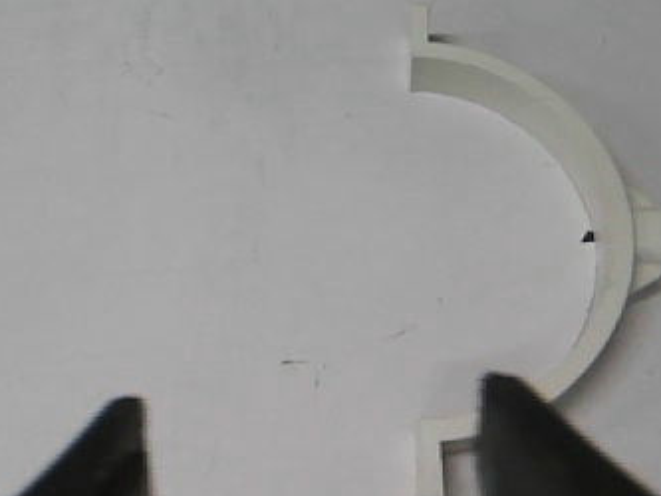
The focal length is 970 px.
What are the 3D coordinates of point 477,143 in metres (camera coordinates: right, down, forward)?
(0.047, -0.033, 0.310)

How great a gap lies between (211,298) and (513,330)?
0.090 m

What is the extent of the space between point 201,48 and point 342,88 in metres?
0.050

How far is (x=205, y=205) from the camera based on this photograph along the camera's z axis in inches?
12.03

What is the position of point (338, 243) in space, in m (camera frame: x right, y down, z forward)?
(0.002, -0.002, 0.300)

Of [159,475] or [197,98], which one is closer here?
[159,475]

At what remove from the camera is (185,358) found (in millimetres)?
288

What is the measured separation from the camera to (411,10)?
1.083 feet

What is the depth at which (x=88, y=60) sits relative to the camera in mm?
326

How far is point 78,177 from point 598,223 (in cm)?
16.2

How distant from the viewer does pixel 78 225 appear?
304 mm

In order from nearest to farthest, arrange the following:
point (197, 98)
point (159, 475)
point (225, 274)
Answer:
point (159, 475) < point (225, 274) < point (197, 98)

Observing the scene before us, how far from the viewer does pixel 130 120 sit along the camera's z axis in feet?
1.042

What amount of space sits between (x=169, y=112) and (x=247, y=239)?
2.08 inches

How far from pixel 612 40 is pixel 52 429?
0.214 metres

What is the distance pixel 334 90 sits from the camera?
31.9 centimetres

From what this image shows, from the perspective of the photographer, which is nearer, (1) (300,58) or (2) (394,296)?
(2) (394,296)

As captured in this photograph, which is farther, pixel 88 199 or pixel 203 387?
pixel 88 199

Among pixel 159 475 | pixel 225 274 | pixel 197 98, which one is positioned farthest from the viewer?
pixel 197 98

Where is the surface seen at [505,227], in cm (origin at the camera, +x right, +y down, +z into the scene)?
(5.3, -0.6, 30.0)

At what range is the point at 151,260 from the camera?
299 millimetres

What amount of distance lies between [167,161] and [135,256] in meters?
0.033

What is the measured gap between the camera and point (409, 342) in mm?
288
